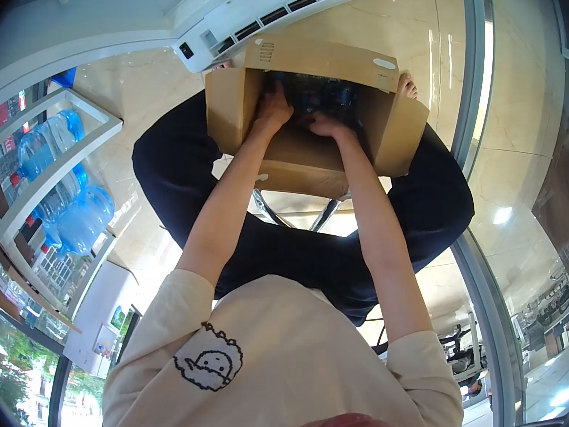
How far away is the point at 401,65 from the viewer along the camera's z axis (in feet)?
1.682

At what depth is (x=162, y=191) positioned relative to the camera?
299mm

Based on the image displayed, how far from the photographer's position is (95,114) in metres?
0.638

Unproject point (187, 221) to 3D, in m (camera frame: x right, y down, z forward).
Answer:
(-0.157, 0.013, 0.338)

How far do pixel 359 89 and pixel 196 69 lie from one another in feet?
1.360

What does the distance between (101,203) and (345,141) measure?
1.262 m

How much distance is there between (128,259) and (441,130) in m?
2.013

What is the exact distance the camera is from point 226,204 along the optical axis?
0.311m

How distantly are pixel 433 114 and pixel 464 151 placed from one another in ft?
1.415

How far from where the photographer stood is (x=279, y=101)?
0.436m

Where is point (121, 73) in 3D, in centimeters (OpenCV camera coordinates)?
(-63.3, -53.6, 56.8)

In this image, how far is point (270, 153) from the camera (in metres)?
0.430

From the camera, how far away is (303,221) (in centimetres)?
97.9

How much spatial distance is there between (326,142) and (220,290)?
0.407 meters

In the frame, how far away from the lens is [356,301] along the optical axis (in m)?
0.421

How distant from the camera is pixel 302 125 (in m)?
0.524

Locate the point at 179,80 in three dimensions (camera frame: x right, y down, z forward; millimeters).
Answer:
(-365, -456, 612)
